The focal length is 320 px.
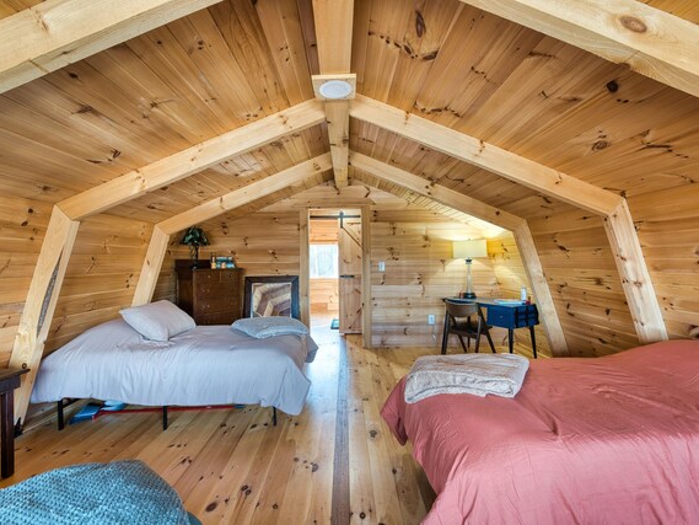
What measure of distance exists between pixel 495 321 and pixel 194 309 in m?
3.46

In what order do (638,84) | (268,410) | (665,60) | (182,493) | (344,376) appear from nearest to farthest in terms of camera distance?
(665,60) < (638,84) < (182,493) < (268,410) < (344,376)

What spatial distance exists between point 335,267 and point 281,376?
5561 millimetres

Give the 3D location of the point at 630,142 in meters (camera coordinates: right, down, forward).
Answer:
(1.39, -0.60, 1.59)

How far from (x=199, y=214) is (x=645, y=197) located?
3678mm

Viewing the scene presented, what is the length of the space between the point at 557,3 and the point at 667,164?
1128 millimetres

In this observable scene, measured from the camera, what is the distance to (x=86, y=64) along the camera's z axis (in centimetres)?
128

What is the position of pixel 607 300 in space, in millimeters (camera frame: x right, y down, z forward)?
(2012, 296, 2512)

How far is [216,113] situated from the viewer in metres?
1.98

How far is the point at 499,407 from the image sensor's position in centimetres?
149

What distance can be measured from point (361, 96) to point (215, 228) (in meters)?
3.08

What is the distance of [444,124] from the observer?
7.11 ft

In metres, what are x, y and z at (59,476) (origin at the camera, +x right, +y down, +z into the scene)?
(-0.75, 0.55, 0.82)

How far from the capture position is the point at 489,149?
2190mm

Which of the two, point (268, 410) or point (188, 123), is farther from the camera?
point (268, 410)

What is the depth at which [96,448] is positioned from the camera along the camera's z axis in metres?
2.18

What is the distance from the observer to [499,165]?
220 cm

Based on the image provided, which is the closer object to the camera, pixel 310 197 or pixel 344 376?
pixel 344 376

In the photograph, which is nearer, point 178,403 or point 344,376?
point 178,403

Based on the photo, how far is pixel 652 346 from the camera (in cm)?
204

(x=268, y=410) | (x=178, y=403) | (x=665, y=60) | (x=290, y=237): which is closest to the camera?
(x=665, y=60)

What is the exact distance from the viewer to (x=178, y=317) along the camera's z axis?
9.96 ft

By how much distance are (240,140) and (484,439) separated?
7.51 ft
